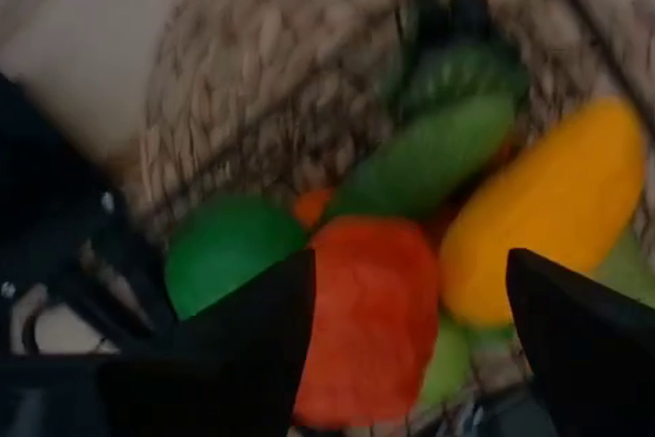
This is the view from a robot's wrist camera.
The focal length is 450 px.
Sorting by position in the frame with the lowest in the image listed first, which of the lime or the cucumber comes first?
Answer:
The lime
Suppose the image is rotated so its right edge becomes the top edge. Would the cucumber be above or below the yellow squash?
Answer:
Below
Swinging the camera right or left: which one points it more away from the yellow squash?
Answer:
Left
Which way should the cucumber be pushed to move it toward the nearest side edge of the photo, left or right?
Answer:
Right
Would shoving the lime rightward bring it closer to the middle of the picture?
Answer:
Yes
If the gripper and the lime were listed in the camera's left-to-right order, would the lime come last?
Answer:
No
